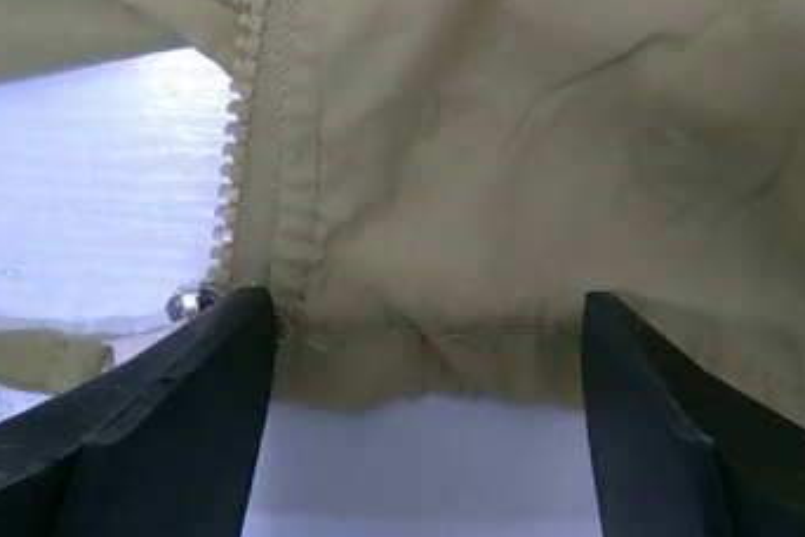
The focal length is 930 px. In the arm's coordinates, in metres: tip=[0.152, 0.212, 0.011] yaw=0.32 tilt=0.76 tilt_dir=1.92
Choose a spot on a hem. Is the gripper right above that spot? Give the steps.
Hem: pixel (464, 356)
Going straight down, the gripper lands at: (424, 314)
Error right in the picture ~ 0.007 m
Error up in the picture ~ -0.007 m
Picture right, in the arm's axes = (cos(yaw), sin(yaw)) = (cos(0.32), sin(0.32)) = (0.949, 0.315)
Picture up, in the arm's axes = (-sin(yaw), cos(yaw)) = (-0.315, 0.949)
Move = error right * picture right + error up * picture up = 0.007 * (0.949, 0.315) + (-0.007) * (-0.315, 0.949) = (0.009, -0.004) m
Goal = tip + move = (0.152, 0.212) + (0.009, -0.004) = (0.161, 0.208) m
Distance to move = sqrt(0.009**2 + (-0.004)**2) = 0.010 m
Lined up (within 0.02 m)? 0.010 < 0.02, so yes
